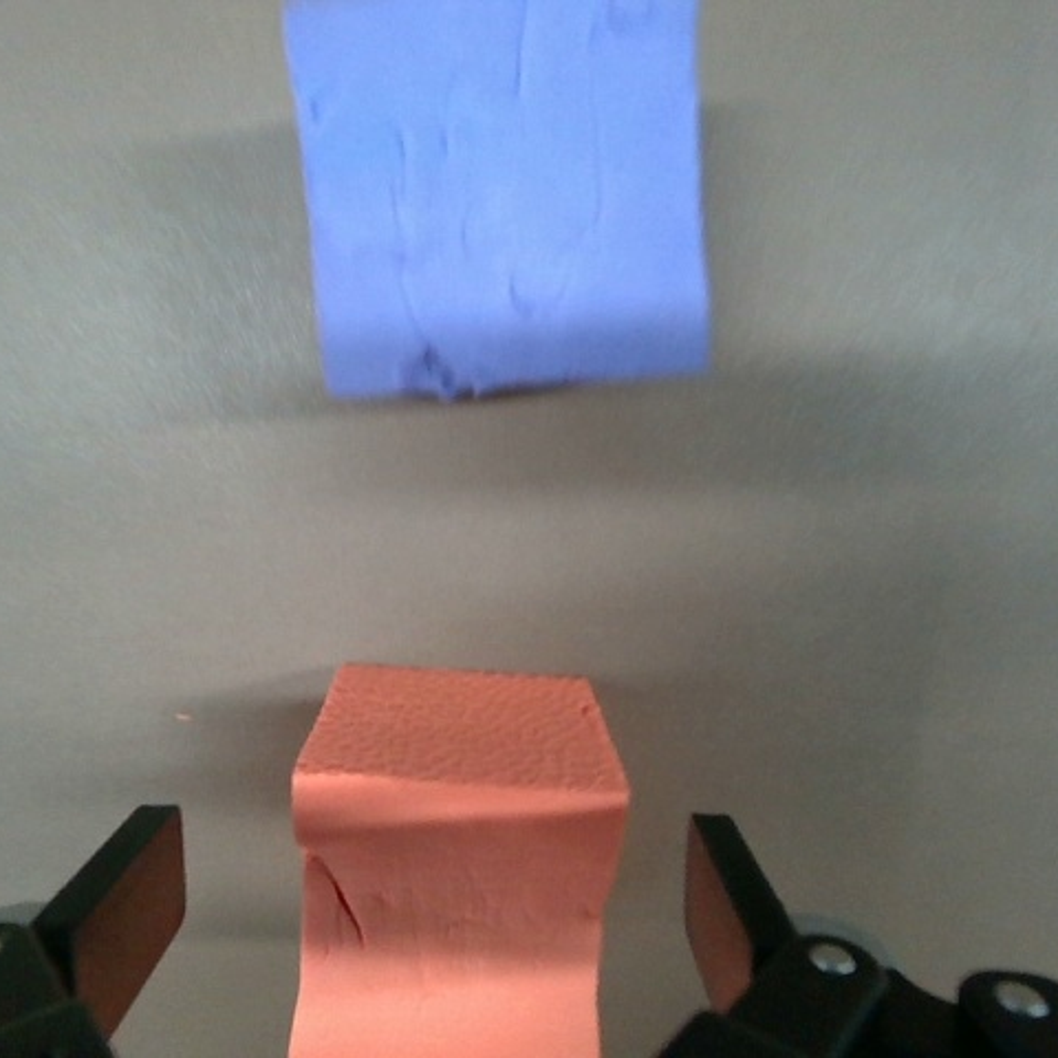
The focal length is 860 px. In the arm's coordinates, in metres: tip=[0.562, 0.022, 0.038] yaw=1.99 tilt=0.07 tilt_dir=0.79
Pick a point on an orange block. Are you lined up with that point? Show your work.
Orange block: at (461, 882)
Going straight down, the gripper lands at: (436, 861)
Gap right in the image ≈ 0.005 m
Gap up in the image ≈ 0.004 m
Image right, in the arm's axes = (cos(yaw), sin(yaw)) = (cos(1.99), sin(1.99)) = (-0.407, 0.913)
Image up, in the arm's axes = (-sin(yaw), cos(yaw)) = (-0.913, -0.407)
Move = gap right × image right + gap up × image up = 0.005 × (-0.407, 0.913) + 0.004 × (-0.913, -0.407) = (-0.006, 0.003) m
Goal = tip + move = (0.562, 0.022) + (-0.006, 0.003) = (0.556, 0.025) m
Length of the move = √((-0.006)² + 0.003²) = 0.007 m
Lined up (within 0.02 m)? 0.007 < 0.02, so yes
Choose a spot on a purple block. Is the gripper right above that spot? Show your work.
Purple block: at (494, 188)
Going straight down, the gripper lands at: (436, 861)
Gap right in the image ≈ 0.012 m
Gap up in the image ≈ 0.118 m
Image right, in the arm's axes = (cos(yaw), sin(yaw)) = (cos(1.99), sin(1.99)) = (-0.407, 0.913)
Image up, in the arm's axes = (-sin(yaw), cos(yaw)) = (-0.913, -0.407)
Move = gap right × image right + gap up × image up = 0.012 × (-0.407, 0.913) + 0.118 × (-0.913, -0.407) = (-0.113, -0.037) m
Goal = tip + move = (0.562, 0.022) + (-0.113, -0.037) = (0.449, -0.015) m
Length of the move = √((-0.113)² + (-0.037)²) = 0.119 m
Lined up (within 0.02 m)? 0.119 ≥ 0.02, so no
